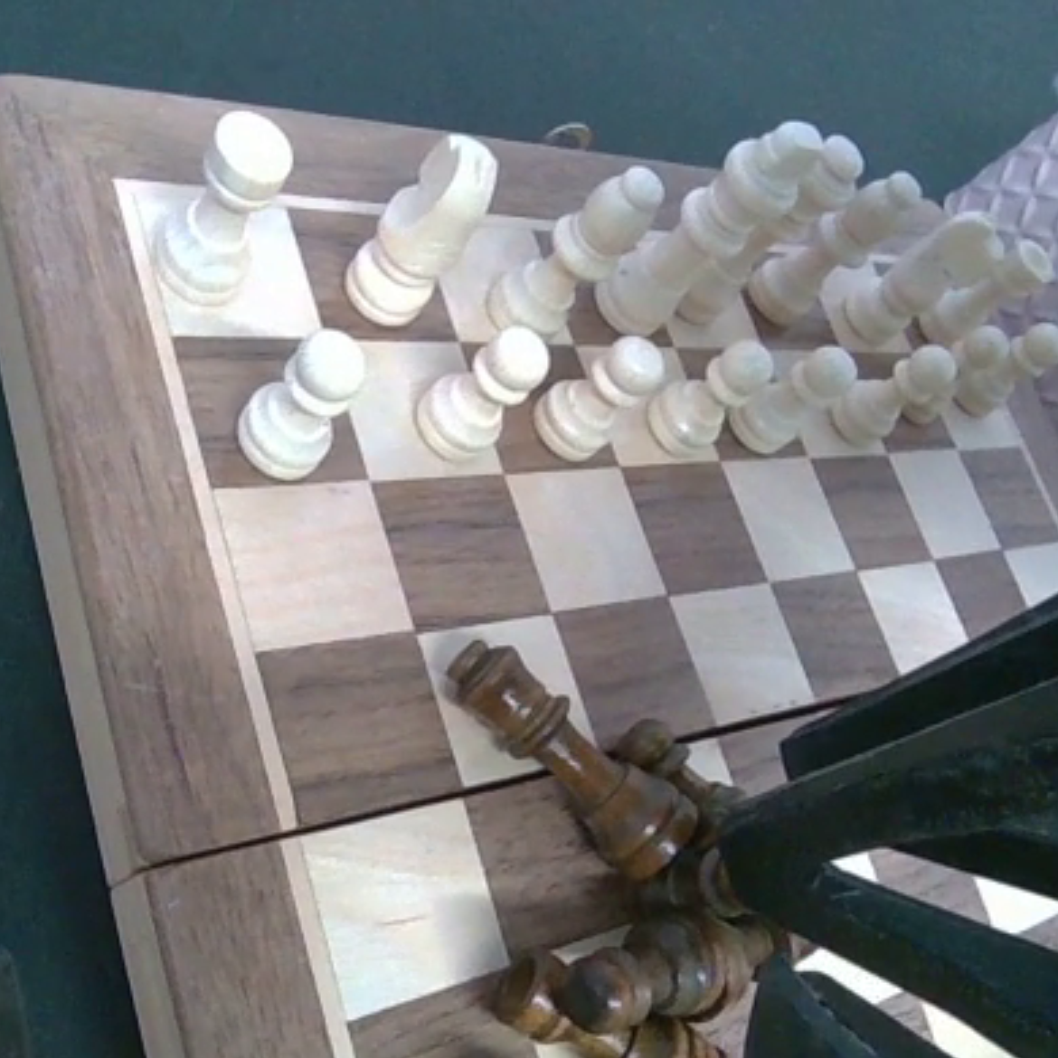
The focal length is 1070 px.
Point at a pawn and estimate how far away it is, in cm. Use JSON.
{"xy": [576, 413], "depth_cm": 20.9}
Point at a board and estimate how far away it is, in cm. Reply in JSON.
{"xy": [256, 630], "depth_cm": 17.2}
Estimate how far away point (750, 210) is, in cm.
20.6
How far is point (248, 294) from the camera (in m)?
0.195
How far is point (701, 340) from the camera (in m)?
0.251
